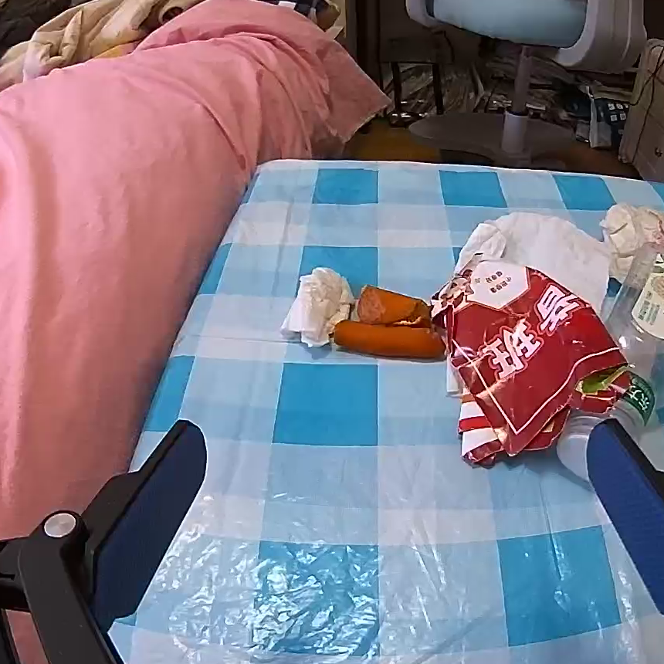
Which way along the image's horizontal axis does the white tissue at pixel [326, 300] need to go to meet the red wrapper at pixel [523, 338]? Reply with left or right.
right
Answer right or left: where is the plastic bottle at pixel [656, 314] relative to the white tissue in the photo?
right
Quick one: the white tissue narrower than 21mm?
Nope
